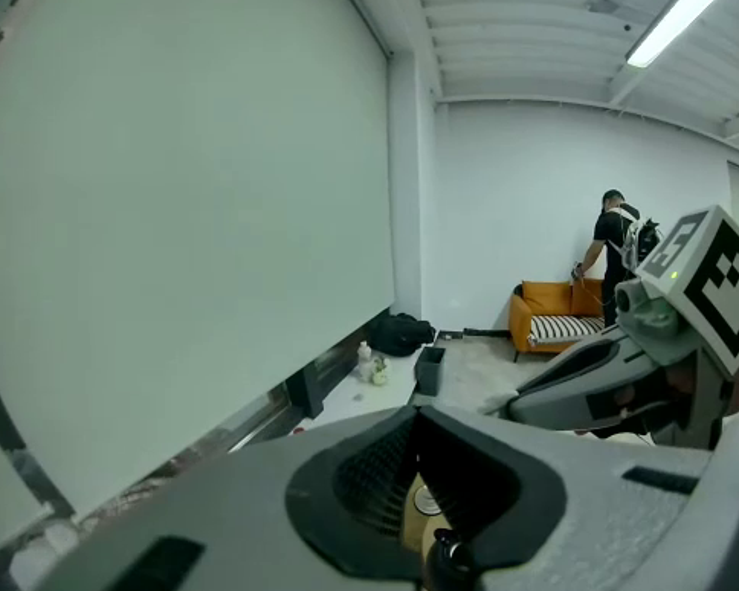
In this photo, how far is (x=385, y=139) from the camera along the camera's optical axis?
1.45m

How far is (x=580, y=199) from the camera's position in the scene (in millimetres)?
1815

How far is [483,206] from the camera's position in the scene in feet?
7.46

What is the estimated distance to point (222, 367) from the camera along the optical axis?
56.2cm

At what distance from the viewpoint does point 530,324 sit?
1748mm

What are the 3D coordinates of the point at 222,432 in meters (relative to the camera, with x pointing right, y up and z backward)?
(-0.620, -0.552, -0.811)

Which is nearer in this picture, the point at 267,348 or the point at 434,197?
the point at 267,348

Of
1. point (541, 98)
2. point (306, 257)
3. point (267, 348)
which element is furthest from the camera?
point (541, 98)

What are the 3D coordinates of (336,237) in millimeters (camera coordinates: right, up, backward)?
(-151, 261, -1033)

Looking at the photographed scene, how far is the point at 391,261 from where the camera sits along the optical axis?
65.68 inches

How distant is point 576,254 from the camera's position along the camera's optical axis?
6.452ft

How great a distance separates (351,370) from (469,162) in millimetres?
2456

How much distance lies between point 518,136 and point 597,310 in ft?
7.05

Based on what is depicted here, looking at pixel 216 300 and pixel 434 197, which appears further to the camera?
pixel 434 197

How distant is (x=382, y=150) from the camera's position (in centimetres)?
142.2

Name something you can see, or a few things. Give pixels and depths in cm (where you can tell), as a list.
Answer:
- person (616, 249)
- orange sofa (564, 313): 189.8 cm
- teapot (449, 565)

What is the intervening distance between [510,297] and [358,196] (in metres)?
2.15

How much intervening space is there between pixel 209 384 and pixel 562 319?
101.28 inches
